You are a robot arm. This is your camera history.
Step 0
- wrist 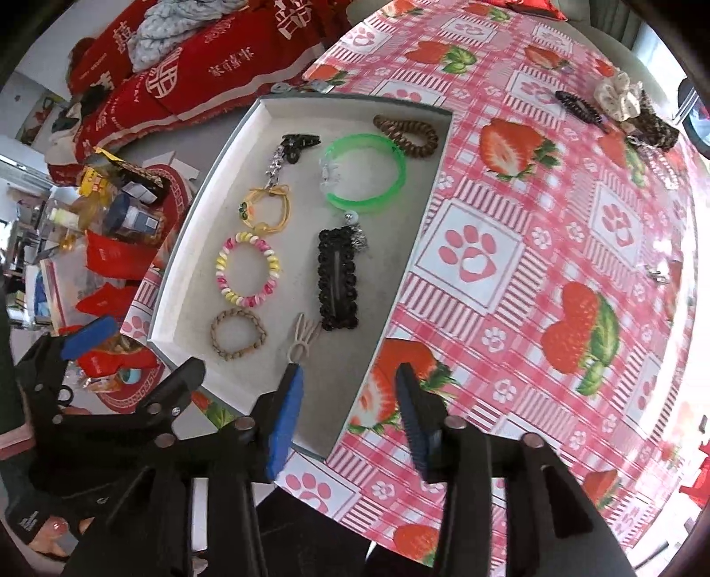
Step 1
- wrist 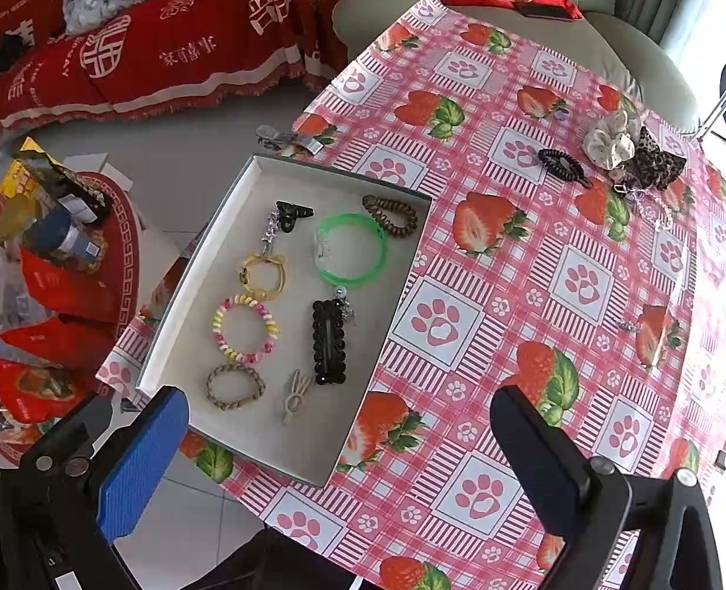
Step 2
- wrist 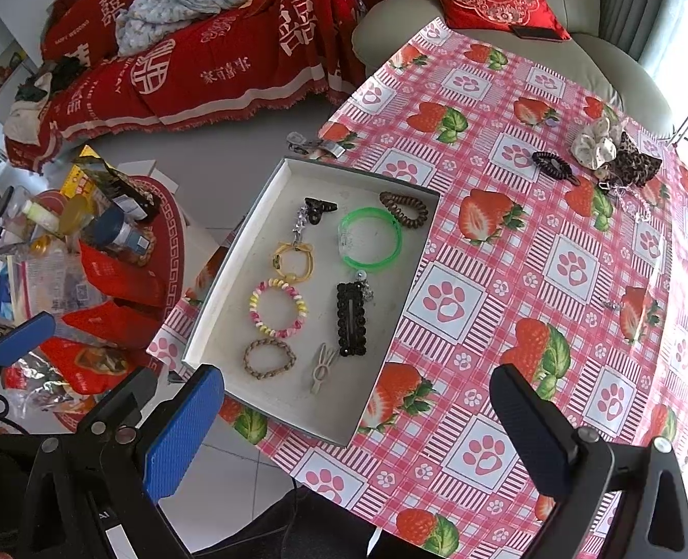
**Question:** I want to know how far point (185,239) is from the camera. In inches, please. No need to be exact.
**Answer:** approx. 27 inches

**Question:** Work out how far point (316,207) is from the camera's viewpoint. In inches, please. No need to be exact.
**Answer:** approx. 15 inches

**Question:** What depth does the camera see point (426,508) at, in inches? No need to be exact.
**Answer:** approx. 11 inches

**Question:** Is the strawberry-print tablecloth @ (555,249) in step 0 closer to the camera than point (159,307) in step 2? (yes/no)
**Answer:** yes

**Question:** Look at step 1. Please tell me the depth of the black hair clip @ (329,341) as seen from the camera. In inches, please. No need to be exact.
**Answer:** approx. 13 inches

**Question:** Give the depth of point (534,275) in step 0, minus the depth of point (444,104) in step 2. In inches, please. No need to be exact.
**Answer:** -10 inches

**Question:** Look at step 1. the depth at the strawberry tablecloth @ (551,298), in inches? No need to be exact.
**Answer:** approx. 14 inches

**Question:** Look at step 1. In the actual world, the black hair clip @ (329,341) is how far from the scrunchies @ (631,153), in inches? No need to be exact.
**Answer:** approx. 18 inches

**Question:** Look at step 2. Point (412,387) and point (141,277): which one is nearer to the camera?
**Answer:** point (412,387)

